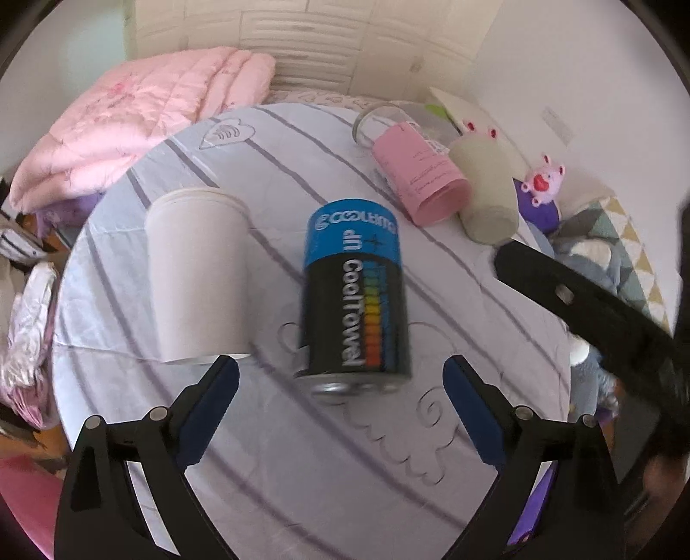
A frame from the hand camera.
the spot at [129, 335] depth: 14.0 centimetres
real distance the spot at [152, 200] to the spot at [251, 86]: 88.7 centimetres
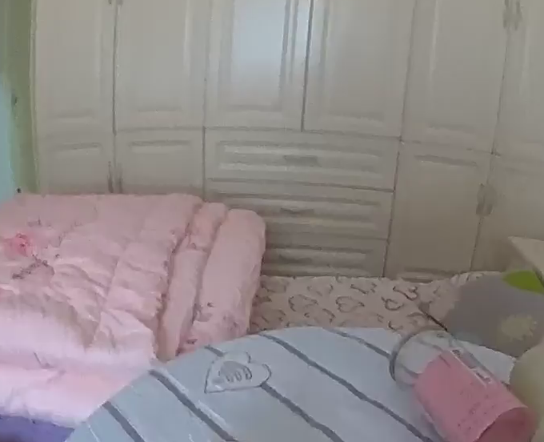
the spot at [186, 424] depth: 37.4 centimetres
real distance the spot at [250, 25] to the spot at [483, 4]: 92.0 centimetres
